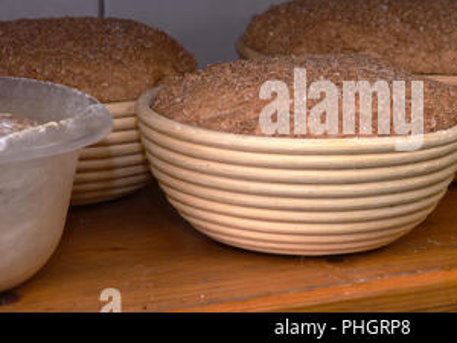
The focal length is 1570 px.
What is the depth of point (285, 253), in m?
1.036
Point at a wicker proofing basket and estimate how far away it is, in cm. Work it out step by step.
Pixel: (299, 185)
Endpoints: (153, 173), (445, 191)
Apparent size = √((445 − 153)² + (191 − 173)²) = 293 px
True size ≈ 18.6 cm
Depth = focal length × true size / apparent size = 1570 × 18.6 / 293 = 99.7 cm
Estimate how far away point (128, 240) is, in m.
1.080
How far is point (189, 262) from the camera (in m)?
1.044
